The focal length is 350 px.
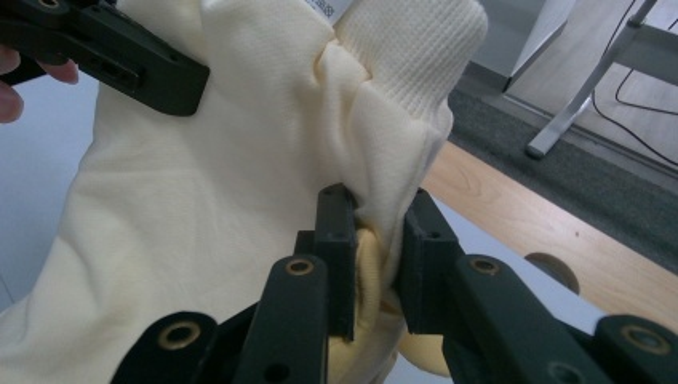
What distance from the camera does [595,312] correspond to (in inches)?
10.65

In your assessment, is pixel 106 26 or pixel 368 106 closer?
pixel 368 106

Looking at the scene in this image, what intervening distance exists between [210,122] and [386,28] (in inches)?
2.68

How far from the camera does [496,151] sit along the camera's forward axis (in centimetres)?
131.8

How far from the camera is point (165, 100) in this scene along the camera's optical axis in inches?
4.13

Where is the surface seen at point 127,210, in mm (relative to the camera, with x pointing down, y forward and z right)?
(8, 142, -87)

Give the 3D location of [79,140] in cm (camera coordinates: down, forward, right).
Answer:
(-5.2, 34.6, -26.0)

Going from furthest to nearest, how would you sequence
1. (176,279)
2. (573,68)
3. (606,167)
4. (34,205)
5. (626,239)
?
(573,68) > (606,167) > (626,239) > (34,205) > (176,279)

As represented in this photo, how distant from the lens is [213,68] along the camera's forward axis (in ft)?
0.331

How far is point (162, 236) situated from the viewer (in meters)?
0.143

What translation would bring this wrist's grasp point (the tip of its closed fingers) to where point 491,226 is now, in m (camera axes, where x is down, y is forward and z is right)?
(0.028, 0.226, 0.141)

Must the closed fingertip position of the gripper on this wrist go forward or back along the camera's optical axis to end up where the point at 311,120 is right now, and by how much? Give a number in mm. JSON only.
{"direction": "back", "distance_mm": 19}

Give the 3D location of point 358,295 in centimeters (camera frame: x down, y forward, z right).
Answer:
(2.5, 8.4, 0.5)

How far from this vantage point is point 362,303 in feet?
0.275

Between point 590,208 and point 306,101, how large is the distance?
1.387 metres

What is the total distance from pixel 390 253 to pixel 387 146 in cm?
2.7

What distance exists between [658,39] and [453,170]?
1339 millimetres

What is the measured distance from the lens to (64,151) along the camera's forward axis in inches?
13.22

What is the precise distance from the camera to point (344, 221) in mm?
79

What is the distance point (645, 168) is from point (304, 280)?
1.707m

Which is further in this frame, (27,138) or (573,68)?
(573,68)

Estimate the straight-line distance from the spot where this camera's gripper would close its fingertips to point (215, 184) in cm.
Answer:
5.9

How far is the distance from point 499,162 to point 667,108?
0.957 metres

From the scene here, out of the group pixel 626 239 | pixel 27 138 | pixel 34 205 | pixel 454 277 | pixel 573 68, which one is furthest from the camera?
pixel 573 68

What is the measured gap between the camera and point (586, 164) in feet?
4.268

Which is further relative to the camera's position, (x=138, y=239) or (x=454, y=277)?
(x=138, y=239)

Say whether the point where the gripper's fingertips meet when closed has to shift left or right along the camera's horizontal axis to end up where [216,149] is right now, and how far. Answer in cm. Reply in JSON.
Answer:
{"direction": "left", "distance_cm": 5.2}
